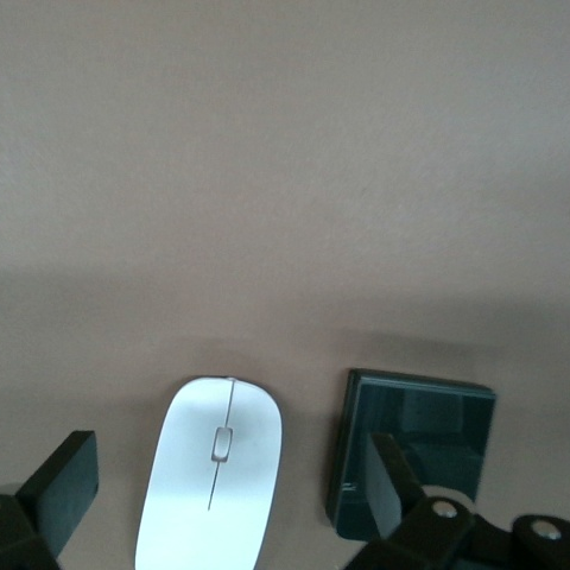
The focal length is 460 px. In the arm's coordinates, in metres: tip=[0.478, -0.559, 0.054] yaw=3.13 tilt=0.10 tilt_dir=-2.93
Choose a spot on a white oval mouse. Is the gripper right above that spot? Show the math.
White oval mouse: at (215, 477)
Going straight down, the gripper lands at: (229, 426)
Gap right in the image: about -0.007 m
Gap up in the image: about -0.022 m
Image right, in the arm's axes = (cos(yaw), sin(yaw)) = (cos(3.13), sin(3.13)) = (-1.000, 0.012)
Image up, in the arm's axes = (-sin(yaw), cos(yaw)) = (-0.012, -1.000)
Move = gap right * image right + gap up * image up = -0.007 * (-1.000, 0.012) + (-0.022) * (-0.012, -1.000) = (0.007, 0.022) m
Target = tip + move = (0.478, -0.559) + (0.007, 0.022) = (0.485, -0.537) m
Distance to move = sqrt(0.007^2 + 0.022^2) = 0.023 m
Lined up (within 0.02 m)? 0.023 >= 0.02, so no
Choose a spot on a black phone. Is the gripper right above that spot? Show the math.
Black phone: at (418, 432)
Going straight down, the gripper lands at: (229, 426)
Gap right in the image: about 0.086 m
Gap up in the image: about -0.009 m
Image right, in the arm's axes = (cos(yaw), sin(yaw)) = (cos(3.13), sin(3.13)) = (-1.000, 0.012)
Image up, in the arm's axes = (-sin(yaw), cos(yaw)) = (-0.012, -1.000)
Move = gap right * image right + gap up * image up = 0.086 * (-1.000, 0.012) + (-0.009) * (-0.012, -1.000) = (-0.086, 0.010) m
Target = tip + move = (0.478, -0.559) + (-0.086, 0.010) = (0.392, -0.549) m
Distance to move = sqrt((-0.086)^2 + 0.010^2) = 0.087 m
Lined up (within 0.02 m)? 0.087 >= 0.02, so no
